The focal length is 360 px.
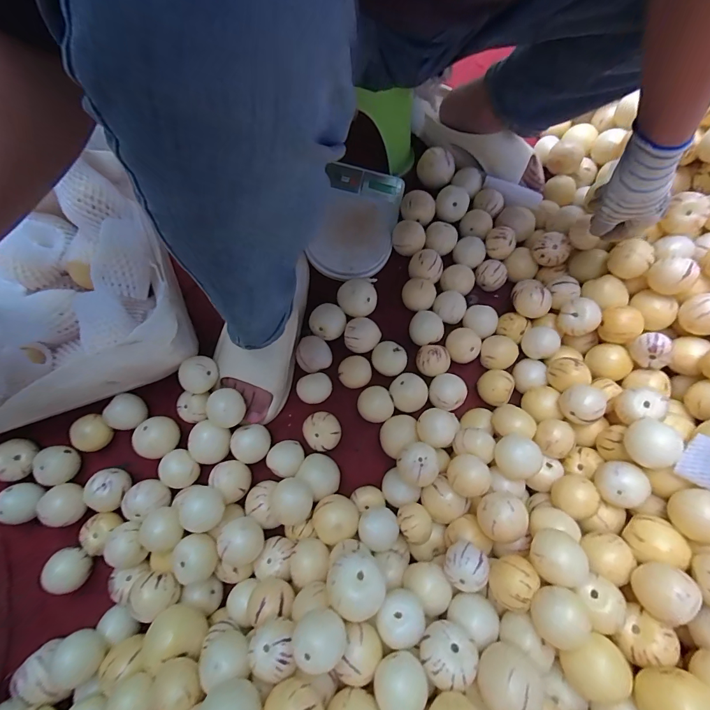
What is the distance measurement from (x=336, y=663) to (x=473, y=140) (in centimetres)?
77.0

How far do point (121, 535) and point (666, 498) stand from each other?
669mm

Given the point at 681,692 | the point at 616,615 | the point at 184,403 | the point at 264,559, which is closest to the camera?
the point at 681,692

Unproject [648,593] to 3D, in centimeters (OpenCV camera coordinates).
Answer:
(31.2, 25.3, 38.6)

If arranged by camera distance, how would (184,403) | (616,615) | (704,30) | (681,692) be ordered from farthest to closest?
1. (184,403)
2. (616,615)
3. (681,692)
4. (704,30)

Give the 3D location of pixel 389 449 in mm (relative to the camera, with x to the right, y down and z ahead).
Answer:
(51, 137, 530)

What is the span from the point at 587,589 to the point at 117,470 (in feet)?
1.96

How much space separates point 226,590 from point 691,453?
59.9cm

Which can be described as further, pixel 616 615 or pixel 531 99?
pixel 531 99

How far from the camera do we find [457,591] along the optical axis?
42.5cm

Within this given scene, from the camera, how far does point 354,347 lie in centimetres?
56.2

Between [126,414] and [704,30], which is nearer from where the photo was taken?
[704,30]

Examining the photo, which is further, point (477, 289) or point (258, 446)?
point (477, 289)

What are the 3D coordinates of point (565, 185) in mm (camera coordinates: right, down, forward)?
(385, -310, 664)

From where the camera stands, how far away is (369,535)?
1.544 ft

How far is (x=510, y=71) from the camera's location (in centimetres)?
52.6

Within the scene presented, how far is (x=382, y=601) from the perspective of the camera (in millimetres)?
381

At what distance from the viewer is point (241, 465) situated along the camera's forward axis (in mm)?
516

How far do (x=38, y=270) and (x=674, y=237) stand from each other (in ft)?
2.81

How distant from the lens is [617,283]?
1.805 feet

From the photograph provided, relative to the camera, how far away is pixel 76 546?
482 millimetres

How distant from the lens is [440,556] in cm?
49.0

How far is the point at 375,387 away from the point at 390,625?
0.30m
